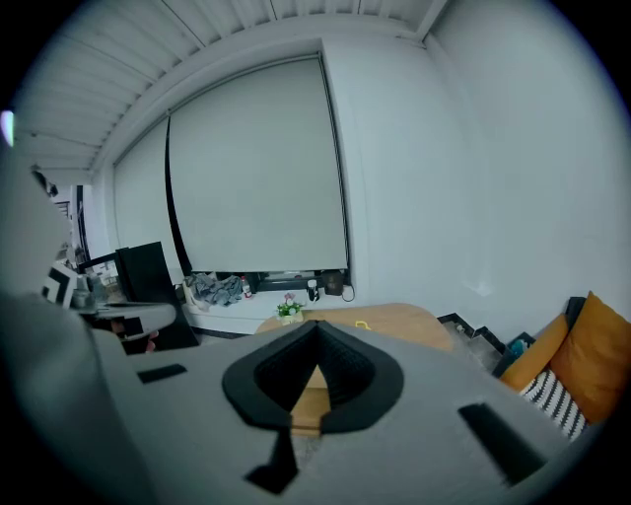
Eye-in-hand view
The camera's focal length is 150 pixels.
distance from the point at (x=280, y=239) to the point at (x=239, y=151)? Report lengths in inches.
32.2 inches

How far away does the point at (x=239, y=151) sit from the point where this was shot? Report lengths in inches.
40.2 inches

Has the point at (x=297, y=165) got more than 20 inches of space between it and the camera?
yes

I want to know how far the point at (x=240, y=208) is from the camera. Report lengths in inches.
44.4 inches

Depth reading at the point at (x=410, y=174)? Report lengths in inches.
31.3 inches

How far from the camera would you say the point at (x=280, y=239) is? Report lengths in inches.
44.7 inches

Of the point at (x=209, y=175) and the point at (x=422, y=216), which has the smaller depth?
the point at (x=422, y=216)

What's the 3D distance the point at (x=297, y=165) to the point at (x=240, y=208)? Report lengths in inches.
22.7 inches

